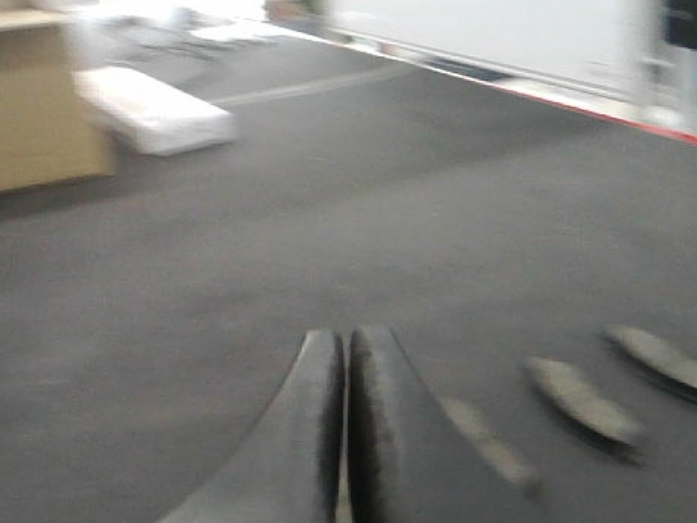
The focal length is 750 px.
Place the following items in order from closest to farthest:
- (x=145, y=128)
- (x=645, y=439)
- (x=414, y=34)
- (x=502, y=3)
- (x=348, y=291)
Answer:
(x=645, y=439)
(x=348, y=291)
(x=145, y=128)
(x=502, y=3)
(x=414, y=34)

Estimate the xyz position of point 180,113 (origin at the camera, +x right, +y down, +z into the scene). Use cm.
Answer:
(-28.5, -25.1, 125.7)

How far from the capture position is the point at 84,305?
0.760 metres

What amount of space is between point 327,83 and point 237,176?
594 mm

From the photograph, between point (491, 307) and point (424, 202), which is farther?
point (424, 202)

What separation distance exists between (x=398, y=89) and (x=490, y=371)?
3.289ft

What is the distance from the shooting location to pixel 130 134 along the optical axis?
1.267 m

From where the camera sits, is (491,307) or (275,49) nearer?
(491,307)

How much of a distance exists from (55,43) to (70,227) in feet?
0.916

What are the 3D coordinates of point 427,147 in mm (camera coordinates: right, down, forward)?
(122, -175, 1141)

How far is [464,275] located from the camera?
75.1cm

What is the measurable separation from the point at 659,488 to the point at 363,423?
43.9 cm

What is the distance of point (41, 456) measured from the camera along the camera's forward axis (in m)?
0.556

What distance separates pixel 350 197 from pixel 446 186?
0.128 metres

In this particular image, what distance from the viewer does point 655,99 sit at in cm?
117.9

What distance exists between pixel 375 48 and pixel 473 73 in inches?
17.52

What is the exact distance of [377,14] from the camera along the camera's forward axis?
1.917m

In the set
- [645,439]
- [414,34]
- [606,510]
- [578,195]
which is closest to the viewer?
[606,510]

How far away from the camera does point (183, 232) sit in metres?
0.908

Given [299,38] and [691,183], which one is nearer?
[691,183]

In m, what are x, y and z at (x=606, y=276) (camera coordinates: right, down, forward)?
(0.247, 0.014, 0.730)

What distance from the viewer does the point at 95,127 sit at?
3.605 ft

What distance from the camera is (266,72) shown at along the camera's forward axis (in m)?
1.773
